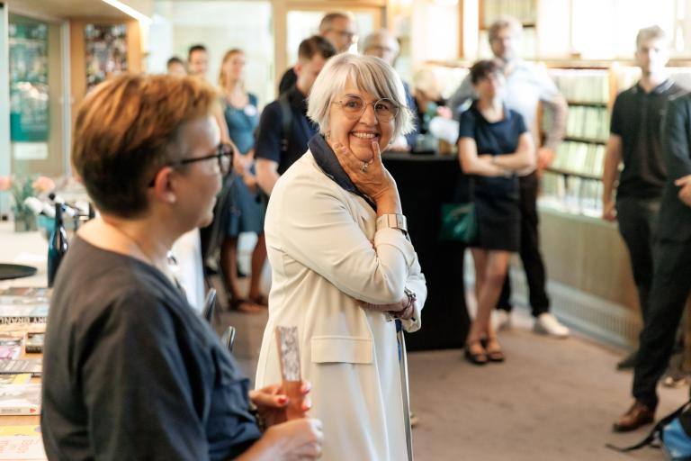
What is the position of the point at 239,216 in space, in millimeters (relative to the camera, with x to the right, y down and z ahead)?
(-746, -98, 7840)

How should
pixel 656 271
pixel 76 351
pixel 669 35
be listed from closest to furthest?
pixel 76 351, pixel 656 271, pixel 669 35

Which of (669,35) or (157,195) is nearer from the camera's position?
(157,195)

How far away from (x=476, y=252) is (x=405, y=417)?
150 inches

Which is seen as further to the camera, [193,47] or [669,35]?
[193,47]

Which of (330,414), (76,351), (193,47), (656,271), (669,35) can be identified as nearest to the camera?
(76,351)

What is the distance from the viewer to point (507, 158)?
6.15 meters

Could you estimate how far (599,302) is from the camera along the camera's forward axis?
7023 mm

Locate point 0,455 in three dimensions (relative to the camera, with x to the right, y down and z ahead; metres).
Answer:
(-0.69, 0.45, 2.21)

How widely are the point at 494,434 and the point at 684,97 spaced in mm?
1744

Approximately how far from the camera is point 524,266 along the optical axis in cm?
703

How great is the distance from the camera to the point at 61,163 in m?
6.67

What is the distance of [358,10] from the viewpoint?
11.2 m

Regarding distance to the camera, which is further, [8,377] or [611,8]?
[611,8]

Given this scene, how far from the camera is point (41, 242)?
4902 mm

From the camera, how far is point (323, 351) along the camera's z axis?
2.54 metres

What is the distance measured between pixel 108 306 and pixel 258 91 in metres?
11.5

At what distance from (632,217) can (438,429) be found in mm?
1684

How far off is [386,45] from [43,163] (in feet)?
7.09

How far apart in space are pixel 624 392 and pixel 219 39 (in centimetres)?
885

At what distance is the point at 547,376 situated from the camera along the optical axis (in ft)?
20.1

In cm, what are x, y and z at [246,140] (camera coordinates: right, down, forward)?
(-74, -67, 829)

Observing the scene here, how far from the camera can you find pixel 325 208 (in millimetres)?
2531
